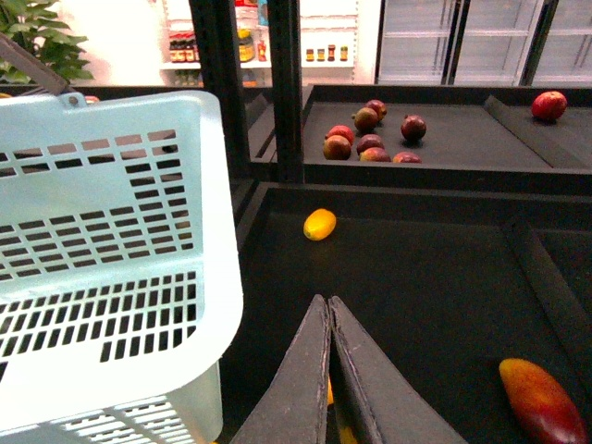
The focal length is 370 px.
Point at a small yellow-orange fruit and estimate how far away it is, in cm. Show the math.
Position in the image: (319, 224)
Edge pixels: (306, 237), (332, 211)
Apparent span = √((332 − 306)² + (237 − 211)²) = 37 px
True span ≈ 8.3 cm
Depth = focal length × true span / apparent span = 370 × 8.3 / 37 = 83.0 cm
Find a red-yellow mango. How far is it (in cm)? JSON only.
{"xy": [541, 402], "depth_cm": 44.8}
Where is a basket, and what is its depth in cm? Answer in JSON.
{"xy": [111, 259], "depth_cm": 42.5}
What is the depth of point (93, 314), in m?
0.39
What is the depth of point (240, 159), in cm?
86.7
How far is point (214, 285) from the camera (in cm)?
18.0
